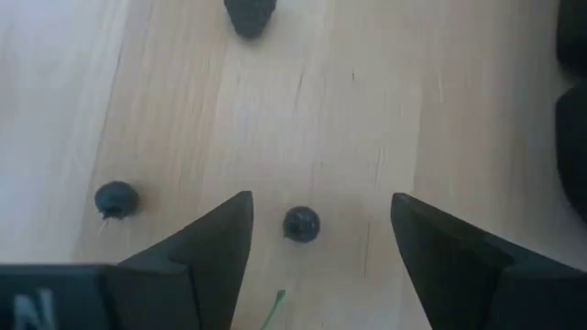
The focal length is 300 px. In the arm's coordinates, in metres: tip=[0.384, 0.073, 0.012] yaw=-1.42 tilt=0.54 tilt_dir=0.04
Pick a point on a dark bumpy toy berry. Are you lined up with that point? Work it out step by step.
Dark bumpy toy berry: at (116, 196)
Spot straight below the gripper: (315, 215)
Error right in the picture ≈ -0.080 m
Error up in the picture ≈ 0.007 m
Picture right, in the arm's axes = (cos(yaw), sin(yaw)) = (cos(-1.42), sin(-1.42)) = (0.150, -0.989)
Picture up, in the arm's axes = (-sin(yaw), cos(yaw)) = (0.989, 0.150)
Move = error right × picture right + error up × picture up = -0.080 × (0.150, -0.989) + 0.007 × (0.989, 0.150) = (-0.005, 0.080) m
Target = tip + move = (0.384, 0.073) + (-0.005, 0.080) = (0.379, 0.153) m
Length of the move = √((-0.005)² + 0.080²) = 0.080 m
Lined up (within 0.02 m)? 0.080 ≥ 0.02, so no
